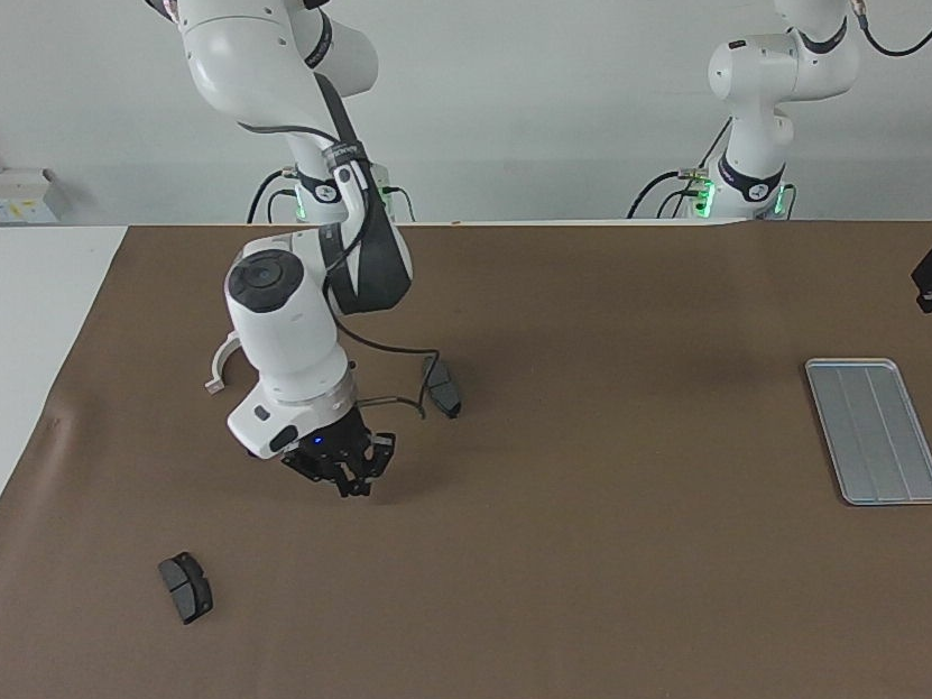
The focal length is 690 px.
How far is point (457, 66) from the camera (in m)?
1.669
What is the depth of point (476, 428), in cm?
99.4
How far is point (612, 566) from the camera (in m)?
0.880
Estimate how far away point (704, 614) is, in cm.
84.7
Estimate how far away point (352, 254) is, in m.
0.702
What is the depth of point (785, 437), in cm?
99.5
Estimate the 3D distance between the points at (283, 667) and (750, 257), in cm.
94.1
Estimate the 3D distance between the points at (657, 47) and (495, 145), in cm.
48.8
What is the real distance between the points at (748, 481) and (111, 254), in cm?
111.0
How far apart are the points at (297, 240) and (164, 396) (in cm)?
47.3
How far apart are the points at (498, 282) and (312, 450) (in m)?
0.499
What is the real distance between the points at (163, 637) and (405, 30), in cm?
134.7
